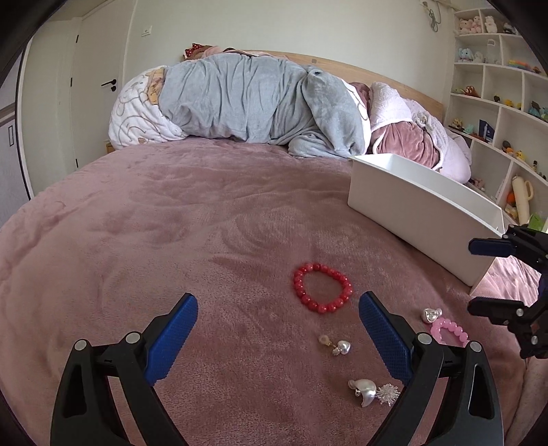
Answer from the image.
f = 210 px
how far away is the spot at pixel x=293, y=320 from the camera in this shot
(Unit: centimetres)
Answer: 19.1 centimetres
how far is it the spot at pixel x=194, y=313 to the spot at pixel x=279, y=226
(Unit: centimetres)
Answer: 22.4 centimetres
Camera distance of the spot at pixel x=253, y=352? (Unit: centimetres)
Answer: 15.8 centimetres
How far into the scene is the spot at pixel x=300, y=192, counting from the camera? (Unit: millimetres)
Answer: 415 millimetres
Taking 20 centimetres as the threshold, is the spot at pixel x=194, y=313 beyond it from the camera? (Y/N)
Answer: N
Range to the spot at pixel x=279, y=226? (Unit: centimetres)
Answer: 31.5 centimetres
